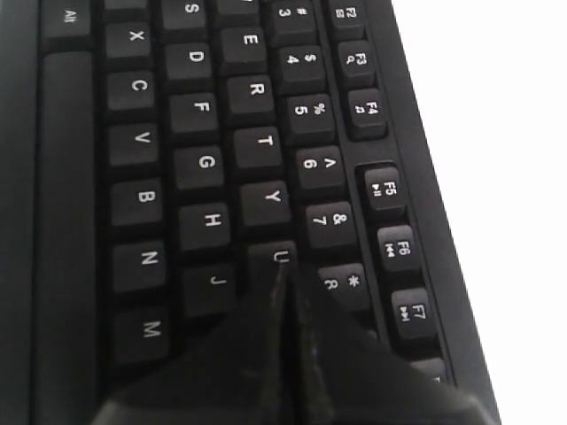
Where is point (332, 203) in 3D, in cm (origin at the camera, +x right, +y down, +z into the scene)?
(1.5, 0.2, 13.4)

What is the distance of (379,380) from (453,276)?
0.268 ft

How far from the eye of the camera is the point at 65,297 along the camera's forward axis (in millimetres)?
121

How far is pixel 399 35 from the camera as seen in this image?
6.29 inches

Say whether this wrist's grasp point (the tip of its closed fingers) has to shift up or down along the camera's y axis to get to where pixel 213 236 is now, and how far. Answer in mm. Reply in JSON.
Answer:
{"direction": "up", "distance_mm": 21}

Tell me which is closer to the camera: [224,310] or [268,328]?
[268,328]

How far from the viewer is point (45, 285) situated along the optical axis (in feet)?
0.40

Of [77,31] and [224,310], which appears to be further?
[77,31]

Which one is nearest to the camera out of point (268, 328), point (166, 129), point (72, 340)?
point (268, 328)

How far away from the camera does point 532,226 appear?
0.539 feet

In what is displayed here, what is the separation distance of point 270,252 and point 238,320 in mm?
46

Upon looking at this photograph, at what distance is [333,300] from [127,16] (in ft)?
0.39

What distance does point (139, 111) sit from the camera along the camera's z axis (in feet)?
0.46

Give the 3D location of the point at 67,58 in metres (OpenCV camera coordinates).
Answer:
(-0.070, -0.044, 0.143)

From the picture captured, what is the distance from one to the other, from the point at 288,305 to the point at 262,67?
3.33 inches

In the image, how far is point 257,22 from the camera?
155 mm

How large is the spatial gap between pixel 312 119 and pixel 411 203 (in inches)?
1.65

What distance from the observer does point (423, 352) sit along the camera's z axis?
0.12 m

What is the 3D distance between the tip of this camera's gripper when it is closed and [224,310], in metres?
0.02

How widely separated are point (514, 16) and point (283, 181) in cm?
13.4

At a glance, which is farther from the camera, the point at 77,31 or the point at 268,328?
the point at 77,31

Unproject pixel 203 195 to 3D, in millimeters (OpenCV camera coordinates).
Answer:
(-24, 0, 134)

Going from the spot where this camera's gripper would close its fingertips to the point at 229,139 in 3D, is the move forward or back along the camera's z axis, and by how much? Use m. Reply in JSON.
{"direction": "forward", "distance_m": 0.020}

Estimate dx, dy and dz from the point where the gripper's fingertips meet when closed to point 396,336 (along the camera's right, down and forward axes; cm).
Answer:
(3.1, 0.6, 0.5)

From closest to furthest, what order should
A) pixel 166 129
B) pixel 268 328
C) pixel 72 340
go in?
pixel 268 328 < pixel 72 340 < pixel 166 129

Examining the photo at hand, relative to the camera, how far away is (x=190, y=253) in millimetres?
128

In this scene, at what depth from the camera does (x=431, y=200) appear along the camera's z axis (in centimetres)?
14.1
